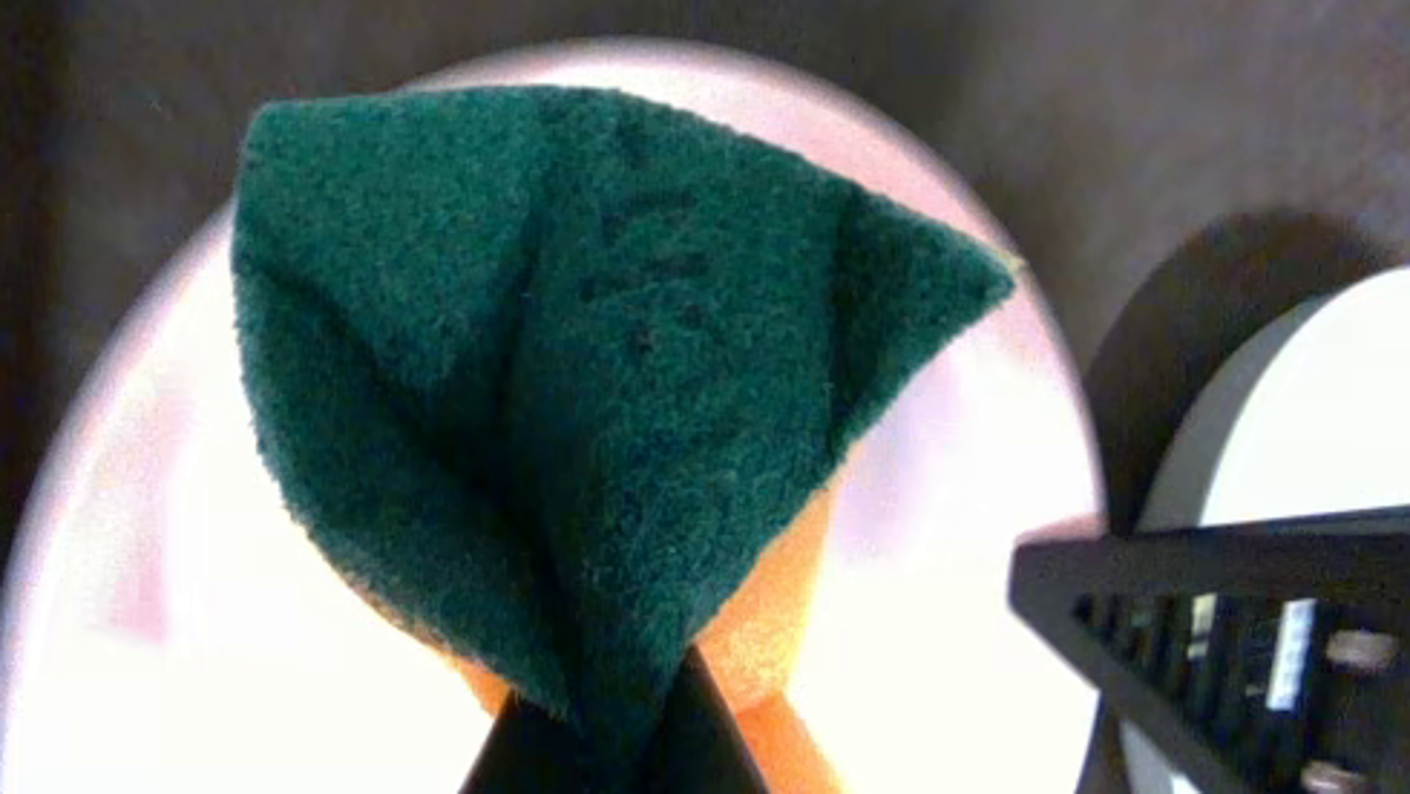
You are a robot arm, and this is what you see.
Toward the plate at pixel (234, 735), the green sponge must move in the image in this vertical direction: down.
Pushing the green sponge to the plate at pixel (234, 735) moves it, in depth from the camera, farther
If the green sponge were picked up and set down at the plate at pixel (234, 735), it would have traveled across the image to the left.
